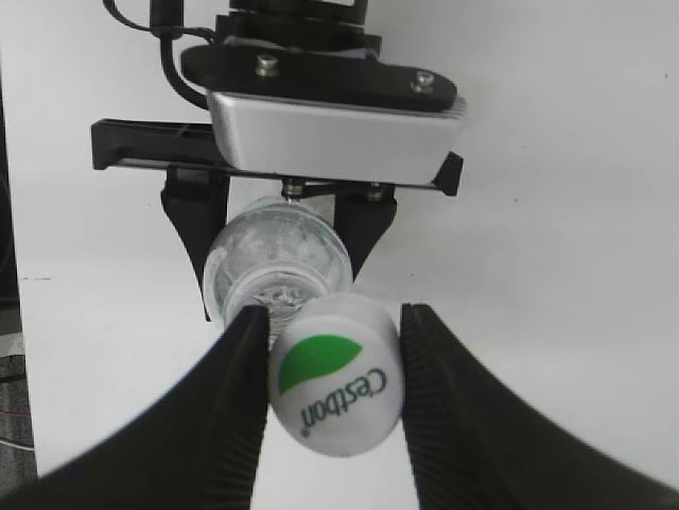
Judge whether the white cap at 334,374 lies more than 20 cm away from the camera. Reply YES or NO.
NO

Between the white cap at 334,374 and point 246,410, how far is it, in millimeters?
27 mm

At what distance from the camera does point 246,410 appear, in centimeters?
9 cm

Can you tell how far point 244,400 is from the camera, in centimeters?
9 cm

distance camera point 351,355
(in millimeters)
113 mm

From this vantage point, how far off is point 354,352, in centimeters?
11 cm

